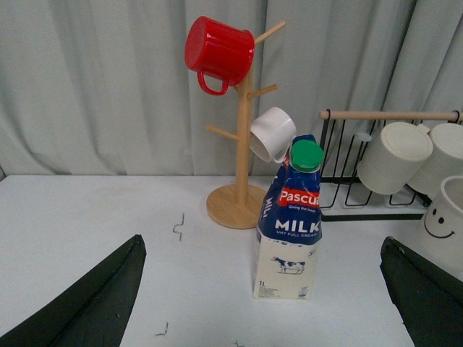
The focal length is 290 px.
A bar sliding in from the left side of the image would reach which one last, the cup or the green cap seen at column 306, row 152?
the green cap
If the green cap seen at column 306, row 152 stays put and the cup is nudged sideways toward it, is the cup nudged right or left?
right
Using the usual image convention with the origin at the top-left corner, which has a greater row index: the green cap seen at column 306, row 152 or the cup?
the green cap
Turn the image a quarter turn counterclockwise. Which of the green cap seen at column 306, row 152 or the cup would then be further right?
the green cap
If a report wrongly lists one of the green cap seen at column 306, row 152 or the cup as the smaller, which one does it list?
the cup
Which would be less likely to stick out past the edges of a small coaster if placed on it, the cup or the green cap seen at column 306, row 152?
the green cap
